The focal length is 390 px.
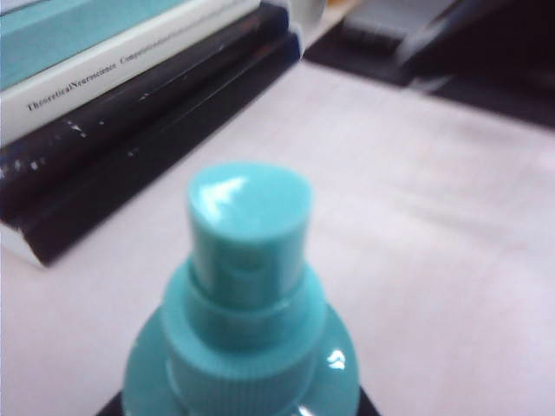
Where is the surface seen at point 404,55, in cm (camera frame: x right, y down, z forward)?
(6.1, -7.8, 20.0)

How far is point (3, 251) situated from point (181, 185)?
0.325ft

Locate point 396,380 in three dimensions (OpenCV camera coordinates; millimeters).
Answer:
(48, 74, 171)

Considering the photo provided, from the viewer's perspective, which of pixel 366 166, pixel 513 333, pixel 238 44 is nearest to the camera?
pixel 513 333

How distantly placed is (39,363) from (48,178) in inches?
3.43

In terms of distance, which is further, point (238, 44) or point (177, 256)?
point (238, 44)

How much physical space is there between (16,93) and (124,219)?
0.081 m

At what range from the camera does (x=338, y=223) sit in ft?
0.769

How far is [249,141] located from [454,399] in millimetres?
200

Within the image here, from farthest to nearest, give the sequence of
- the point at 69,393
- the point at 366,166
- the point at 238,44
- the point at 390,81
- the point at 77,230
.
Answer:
1. the point at 390,81
2. the point at 238,44
3. the point at 366,166
4. the point at 77,230
5. the point at 69,393

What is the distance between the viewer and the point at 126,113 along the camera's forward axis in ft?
0.754

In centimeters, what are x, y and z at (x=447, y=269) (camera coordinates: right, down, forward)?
(8.8, 3.3, 21.4)

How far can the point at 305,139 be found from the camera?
0.953ft

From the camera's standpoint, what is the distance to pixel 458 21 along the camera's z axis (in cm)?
18.4

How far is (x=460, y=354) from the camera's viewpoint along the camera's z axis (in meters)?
0.181

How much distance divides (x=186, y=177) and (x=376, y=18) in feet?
0.881

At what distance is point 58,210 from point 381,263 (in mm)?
169

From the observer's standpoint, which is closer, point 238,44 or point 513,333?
point 513,333

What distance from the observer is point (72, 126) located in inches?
8.22

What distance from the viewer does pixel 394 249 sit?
22.2cm

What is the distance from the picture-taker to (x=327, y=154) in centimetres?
27.9

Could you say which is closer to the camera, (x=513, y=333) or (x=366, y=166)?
(x=513, y=333)

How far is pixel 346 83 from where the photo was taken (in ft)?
1.152
